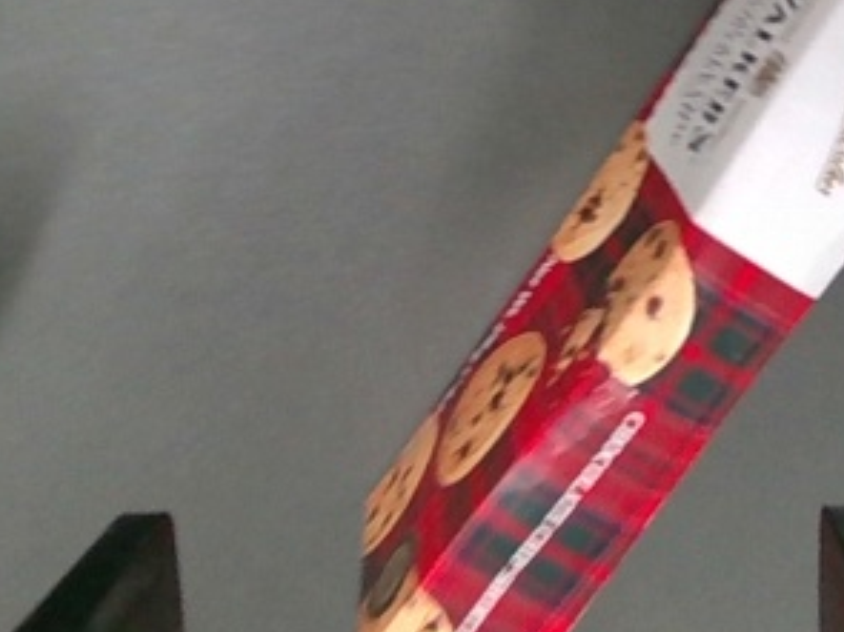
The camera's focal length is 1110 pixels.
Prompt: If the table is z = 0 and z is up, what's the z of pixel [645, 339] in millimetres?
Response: approximately 87mm

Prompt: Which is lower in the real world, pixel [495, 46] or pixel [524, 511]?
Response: pixel [495, 46]

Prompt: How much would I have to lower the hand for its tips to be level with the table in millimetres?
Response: approximately 169mm

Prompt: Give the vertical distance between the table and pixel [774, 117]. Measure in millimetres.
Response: approximately 85mm

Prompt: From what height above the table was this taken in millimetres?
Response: approximately 315mm

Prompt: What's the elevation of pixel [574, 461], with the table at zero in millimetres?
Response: approximately 87mm

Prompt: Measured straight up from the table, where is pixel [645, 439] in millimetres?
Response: approximately 88mm

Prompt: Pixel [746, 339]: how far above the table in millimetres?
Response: approximately 88mm

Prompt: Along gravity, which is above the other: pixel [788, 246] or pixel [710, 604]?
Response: pixel [788, 246]

